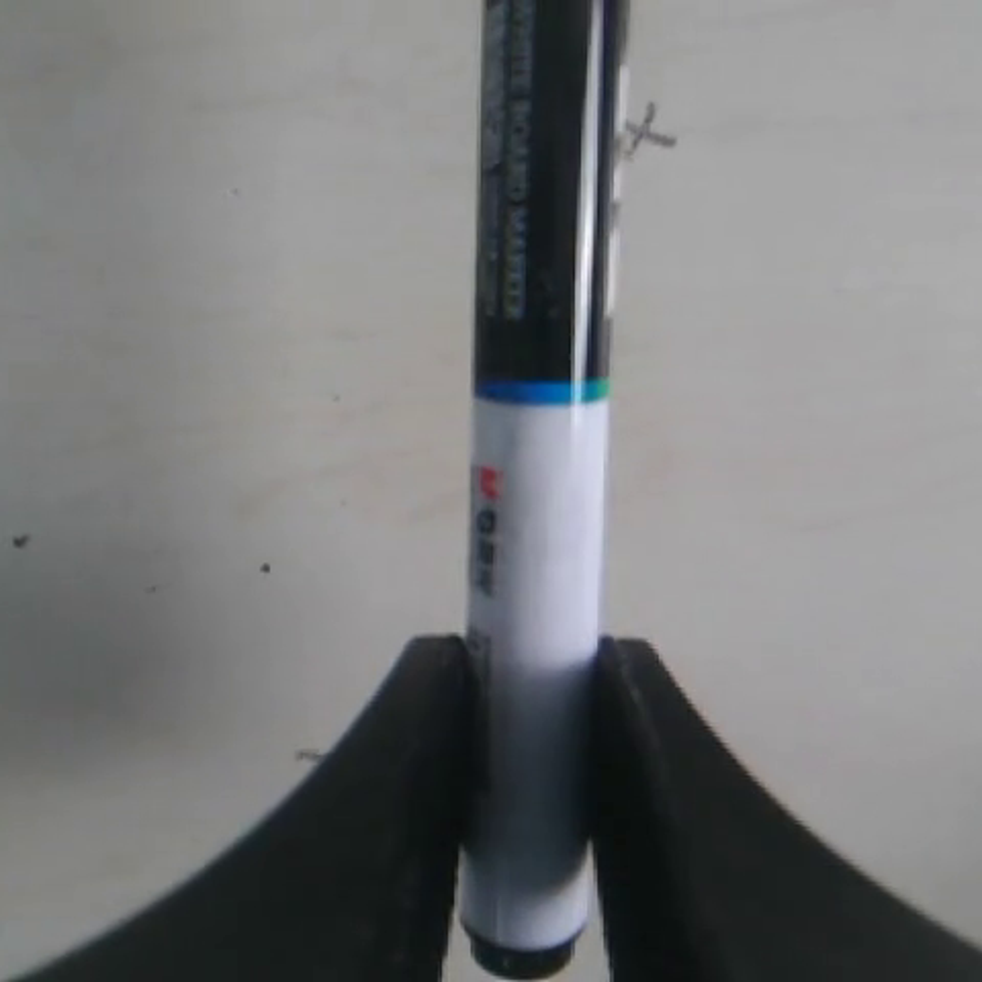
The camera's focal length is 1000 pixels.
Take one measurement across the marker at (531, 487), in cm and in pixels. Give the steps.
Physical size ≈ 1.4 cm
Opposite edges: (472, 486), (605, 490)
Apparent size = √((605 − 472)² + (490 − 486)²) = 133 px
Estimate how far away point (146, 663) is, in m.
0.153
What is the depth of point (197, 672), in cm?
15.4
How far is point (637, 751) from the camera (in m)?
0.089
